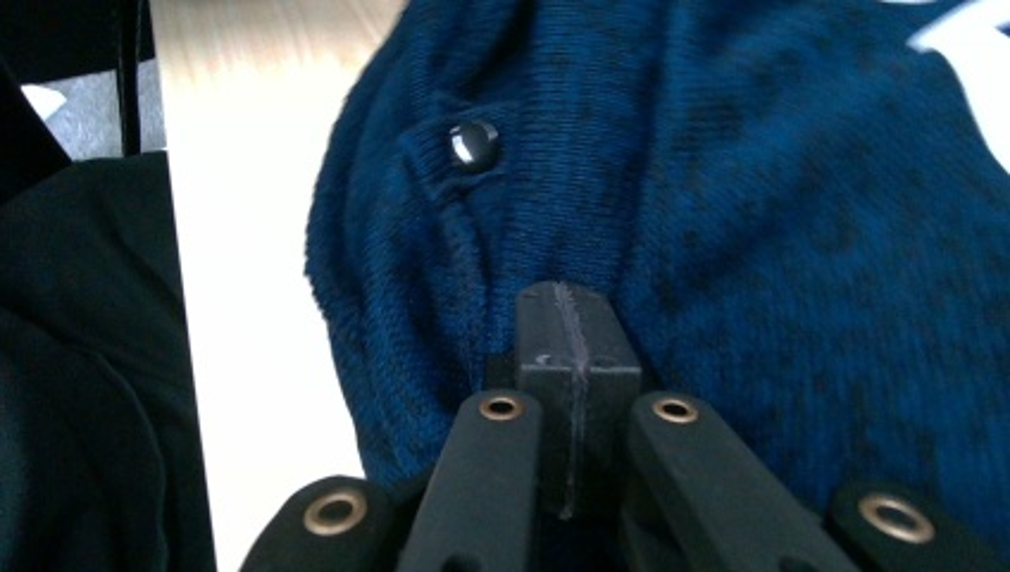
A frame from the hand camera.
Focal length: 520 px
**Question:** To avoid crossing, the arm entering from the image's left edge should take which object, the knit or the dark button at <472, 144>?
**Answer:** The dark button

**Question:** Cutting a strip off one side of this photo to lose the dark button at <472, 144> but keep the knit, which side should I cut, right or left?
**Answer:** Left

